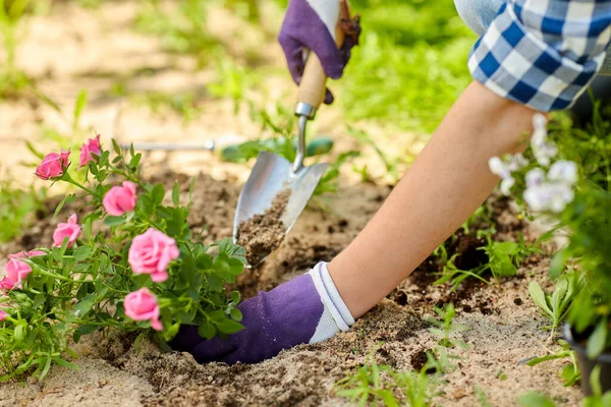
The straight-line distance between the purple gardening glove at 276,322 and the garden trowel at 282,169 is 27 cm.
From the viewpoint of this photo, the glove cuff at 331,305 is 105 cm away.
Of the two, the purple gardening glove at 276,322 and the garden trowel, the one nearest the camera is the purple gardening glove.
